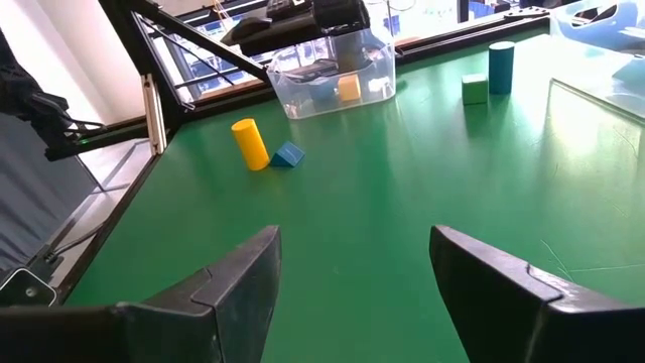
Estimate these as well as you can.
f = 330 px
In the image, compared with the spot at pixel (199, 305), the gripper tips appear higher.
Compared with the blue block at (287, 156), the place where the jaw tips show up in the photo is lower.
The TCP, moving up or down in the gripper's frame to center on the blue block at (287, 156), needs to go 6.1cm down.
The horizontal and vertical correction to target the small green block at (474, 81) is 17.9cm right and 2.9cm up.
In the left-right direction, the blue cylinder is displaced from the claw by 21.1cm right.
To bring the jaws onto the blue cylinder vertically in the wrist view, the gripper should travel 6.8cm up.
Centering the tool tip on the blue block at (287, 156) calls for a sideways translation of 6.5cm left.
